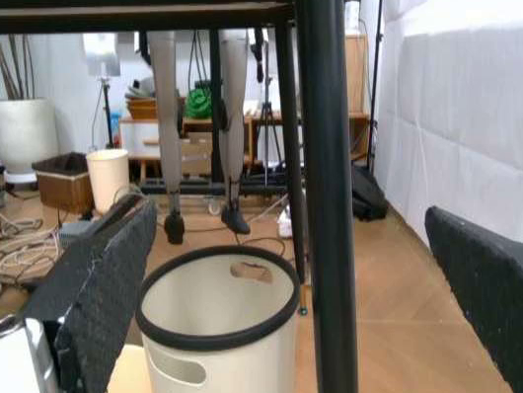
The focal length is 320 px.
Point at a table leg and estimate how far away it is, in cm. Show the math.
Location: (336, 177)
Endpoints: (307, 198), (351, 196)
Span in the image = √((351 - 307)² + (198 - 196)²) = 44 px
Real span ≈ 4.4 cm
Distance from the camera = focal length · real span / span in the image = 320 · 4.4 / 44 = 32.0 cm
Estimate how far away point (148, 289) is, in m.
0.46
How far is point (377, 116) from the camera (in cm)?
206.9
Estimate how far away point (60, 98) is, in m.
2.60
